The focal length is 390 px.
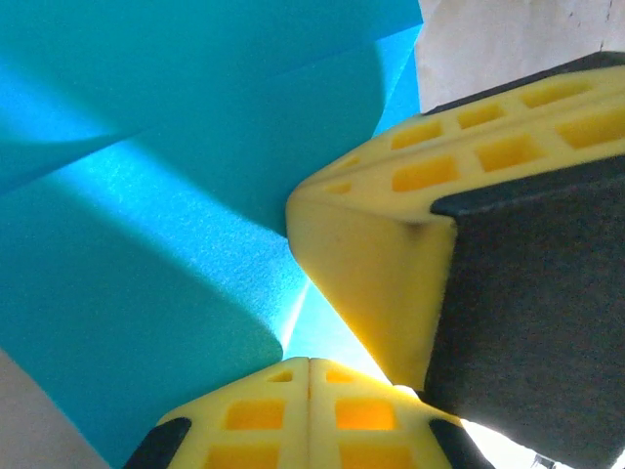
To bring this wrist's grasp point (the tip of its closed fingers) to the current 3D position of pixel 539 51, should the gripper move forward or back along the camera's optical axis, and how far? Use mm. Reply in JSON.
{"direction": "forward", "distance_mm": 31}

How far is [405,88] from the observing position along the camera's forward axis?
9.2 centimetres

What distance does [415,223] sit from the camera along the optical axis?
4.8 cm

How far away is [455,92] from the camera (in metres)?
0.105

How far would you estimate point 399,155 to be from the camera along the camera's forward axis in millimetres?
71

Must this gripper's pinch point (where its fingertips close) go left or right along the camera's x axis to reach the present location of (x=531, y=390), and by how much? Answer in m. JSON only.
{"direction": "right", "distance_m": 0.032}

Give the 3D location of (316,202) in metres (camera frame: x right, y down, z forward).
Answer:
(0.002, -0.006, 0.068)

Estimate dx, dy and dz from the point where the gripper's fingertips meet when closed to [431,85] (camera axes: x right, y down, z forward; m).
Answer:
(0.031, -0.073, 0.005)

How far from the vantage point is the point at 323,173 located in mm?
79

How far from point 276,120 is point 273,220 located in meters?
0.019

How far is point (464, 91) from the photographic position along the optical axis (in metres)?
0.107

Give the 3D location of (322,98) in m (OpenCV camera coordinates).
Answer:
(0.003, -0.028, 0.078)

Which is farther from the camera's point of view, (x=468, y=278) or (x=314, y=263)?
(x=314, y=263)

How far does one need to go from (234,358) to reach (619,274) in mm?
66

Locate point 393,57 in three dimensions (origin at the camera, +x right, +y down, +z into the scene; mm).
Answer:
(20, -41, 86)

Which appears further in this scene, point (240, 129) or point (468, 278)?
point (240, 129)

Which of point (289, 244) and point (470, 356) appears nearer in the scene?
point (470, 356)

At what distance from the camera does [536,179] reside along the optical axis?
0.045 metres

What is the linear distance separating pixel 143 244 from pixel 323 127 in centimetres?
4.2

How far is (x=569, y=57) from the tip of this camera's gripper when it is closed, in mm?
145

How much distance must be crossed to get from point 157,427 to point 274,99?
6.0 centimetres

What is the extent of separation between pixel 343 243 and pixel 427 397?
0.029 metres

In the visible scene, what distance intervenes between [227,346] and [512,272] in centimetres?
5.5

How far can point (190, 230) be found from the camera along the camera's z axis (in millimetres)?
68

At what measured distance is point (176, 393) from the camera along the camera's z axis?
2.91 inches
